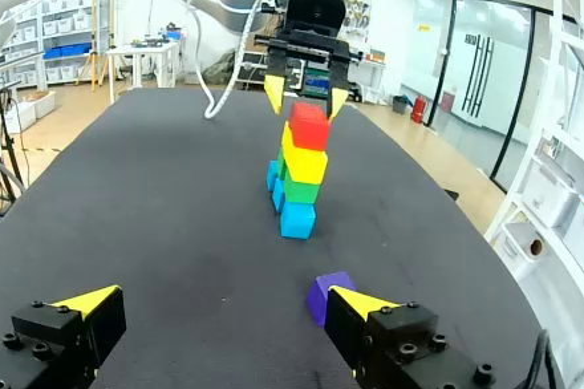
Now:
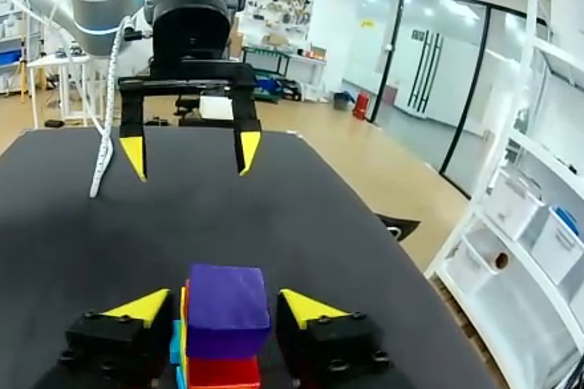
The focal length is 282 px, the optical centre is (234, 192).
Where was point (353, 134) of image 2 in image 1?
[411, 136]
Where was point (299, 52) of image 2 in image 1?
[359, 54]
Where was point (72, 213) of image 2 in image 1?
[191, 126]
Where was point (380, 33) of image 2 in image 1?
[435, 37]
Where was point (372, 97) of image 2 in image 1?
[429, 102]
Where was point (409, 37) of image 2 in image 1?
[462, 41]
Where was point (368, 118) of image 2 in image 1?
[425, 122]
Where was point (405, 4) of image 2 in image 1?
[458, 8]
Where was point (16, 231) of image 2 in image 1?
[148, 132]
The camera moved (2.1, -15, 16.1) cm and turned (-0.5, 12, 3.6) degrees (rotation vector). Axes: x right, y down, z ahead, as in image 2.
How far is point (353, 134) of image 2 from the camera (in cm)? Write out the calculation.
Same point in image 1: (411, 136)
Lens distortion: too large to triangulate
Depth ≈ 348.5 cm
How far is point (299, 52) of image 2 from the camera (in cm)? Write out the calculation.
Same point in image 1: (359, 54)
Lens distortion: too large to triangulate
Depth ≈ 429.4 cm
